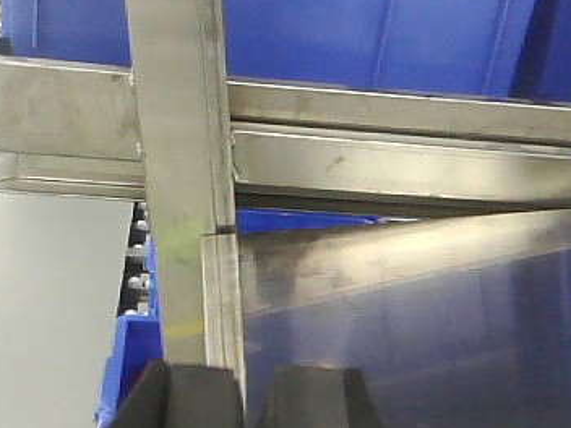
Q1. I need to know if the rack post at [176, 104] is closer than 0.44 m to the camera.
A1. no

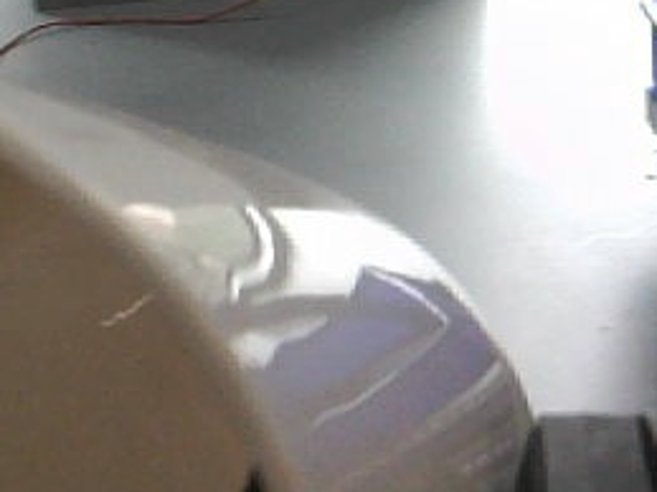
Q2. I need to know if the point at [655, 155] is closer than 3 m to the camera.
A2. yes

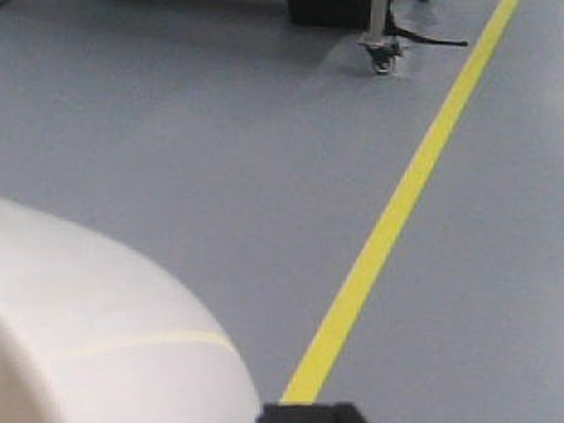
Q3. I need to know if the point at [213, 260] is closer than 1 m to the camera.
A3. no

